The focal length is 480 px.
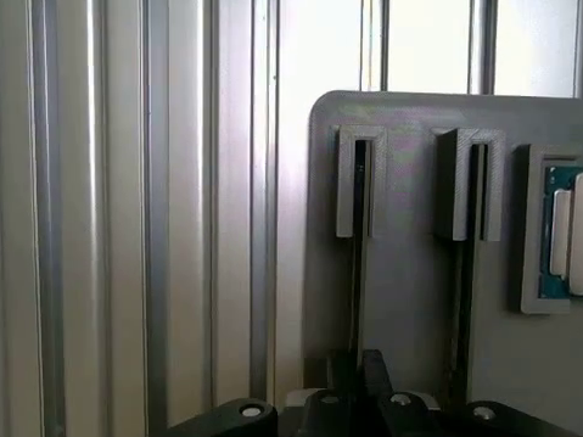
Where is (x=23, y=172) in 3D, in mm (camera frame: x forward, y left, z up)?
(182, 99, 17)

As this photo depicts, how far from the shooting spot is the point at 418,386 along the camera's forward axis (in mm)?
170

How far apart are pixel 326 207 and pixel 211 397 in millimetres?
85

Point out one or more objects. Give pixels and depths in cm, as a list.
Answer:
- ram [356,264]: 16.5 cm
- grey holder plate [414,296]: 16.9 cm

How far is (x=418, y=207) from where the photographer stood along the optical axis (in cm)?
16.8

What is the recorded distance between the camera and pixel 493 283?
16.8cm

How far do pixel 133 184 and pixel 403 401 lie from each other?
122 mm

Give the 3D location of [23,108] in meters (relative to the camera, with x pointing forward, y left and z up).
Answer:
(0.180, 0.098, 0.040)

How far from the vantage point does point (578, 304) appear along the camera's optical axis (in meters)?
0.17

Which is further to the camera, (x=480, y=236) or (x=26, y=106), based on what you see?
(x=26, y=106)

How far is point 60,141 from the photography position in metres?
0.18

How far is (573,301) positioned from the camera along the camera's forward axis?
16.7cm

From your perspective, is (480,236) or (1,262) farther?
(1,262)

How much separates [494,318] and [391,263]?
43 millimetres

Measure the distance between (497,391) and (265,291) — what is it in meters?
0.09

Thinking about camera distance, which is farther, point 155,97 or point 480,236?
point 155,97

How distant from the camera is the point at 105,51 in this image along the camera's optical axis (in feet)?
0.59

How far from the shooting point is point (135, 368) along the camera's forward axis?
18.2 centimetres
